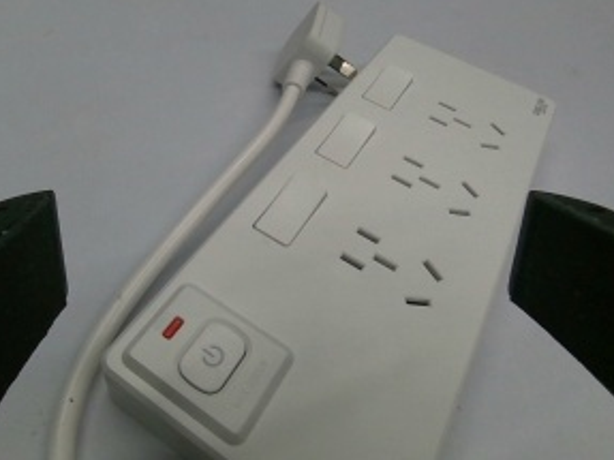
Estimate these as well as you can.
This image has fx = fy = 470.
Q1. In pixel coordinates with the origin at the top-left and y increasing downward, which has the larger y value: the white power strip or the rectangular button at pixel (283, 219)?
A1. the white power strip

Q2. In a y-up frame laid over the photo, is the y component of the offset vector from the plug toward the rectangular button at pixel (283, 219) negative or positive?
A2. negative

